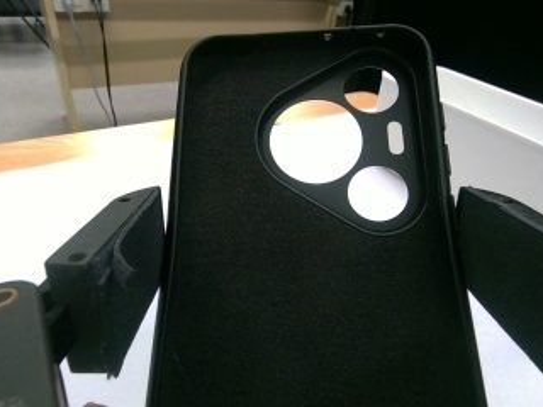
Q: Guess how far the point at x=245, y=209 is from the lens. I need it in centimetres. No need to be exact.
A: 10 cm, roughly.
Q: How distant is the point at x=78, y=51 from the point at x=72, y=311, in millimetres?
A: Straight line: 1538 mm.
